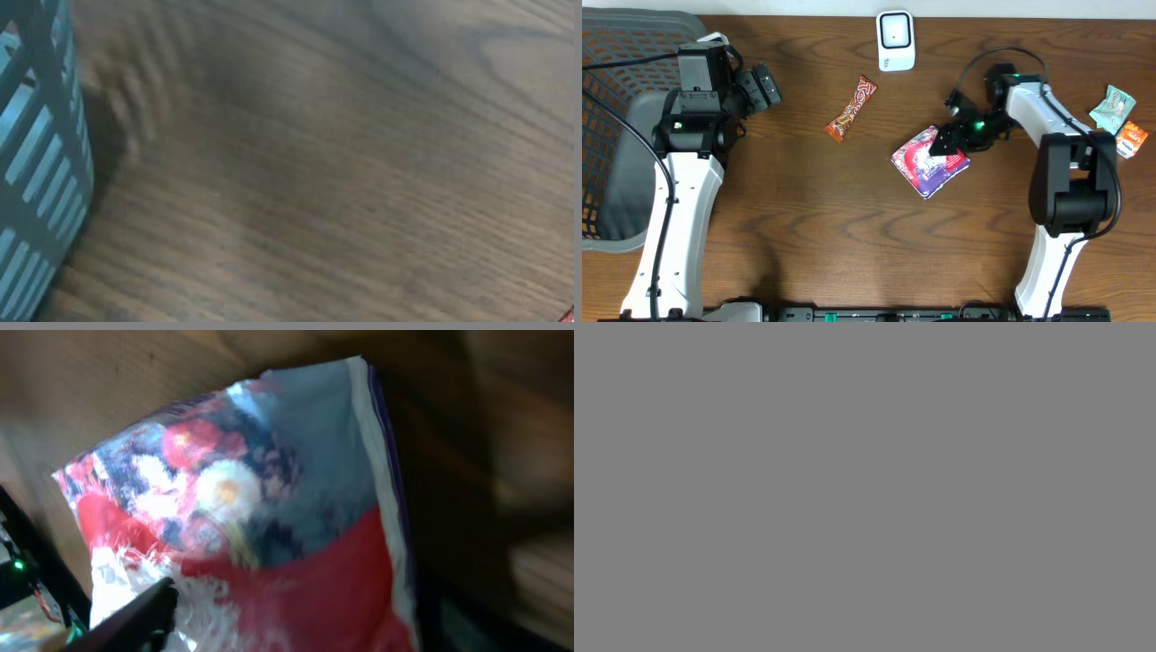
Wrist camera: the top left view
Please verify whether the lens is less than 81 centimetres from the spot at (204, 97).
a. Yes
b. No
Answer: a
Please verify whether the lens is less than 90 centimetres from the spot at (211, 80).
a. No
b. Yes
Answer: b
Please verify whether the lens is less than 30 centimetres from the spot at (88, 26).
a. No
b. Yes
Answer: a
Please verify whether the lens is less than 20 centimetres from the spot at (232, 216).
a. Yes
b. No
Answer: b
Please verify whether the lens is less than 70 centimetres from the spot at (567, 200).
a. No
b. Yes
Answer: b
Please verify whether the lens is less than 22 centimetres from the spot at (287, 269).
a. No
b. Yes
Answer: a
